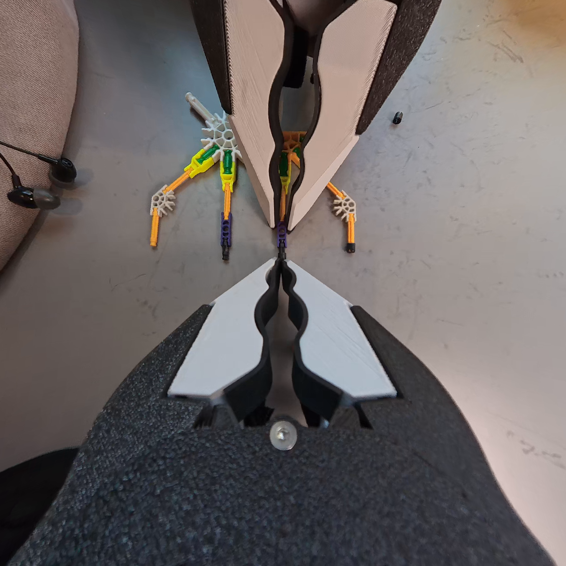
- pixel (251, 232) to pixel (420, 138) dist (cm): 13.8
- camera range to pixel (420, 138) (cm): 16.9
- foreground pick, pixel (392, 194) vs pixel (411, 361): pixel (411, 361)
- pixel (411, 361)–pixel (146, 211) distance (cm): 17.3
- d(pixel (67, 134), pixel (392, 194)) (cm): 23.1
- estimated depth of pixel (146, 211) (cm): 16.0
- depth at pixel (251, 232) (cm): 15.9
